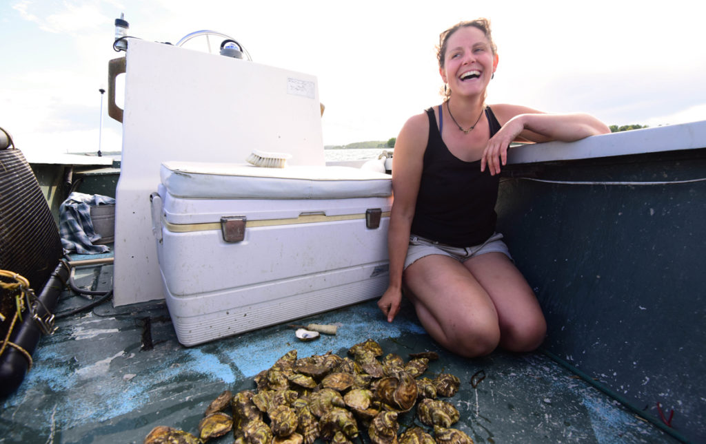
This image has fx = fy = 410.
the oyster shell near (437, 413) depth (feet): 3
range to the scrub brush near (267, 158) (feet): 4
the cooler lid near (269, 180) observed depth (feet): 4
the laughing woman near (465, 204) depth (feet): 5
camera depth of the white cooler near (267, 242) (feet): 4
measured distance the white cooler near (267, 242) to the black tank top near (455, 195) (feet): 2
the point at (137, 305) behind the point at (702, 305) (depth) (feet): 2
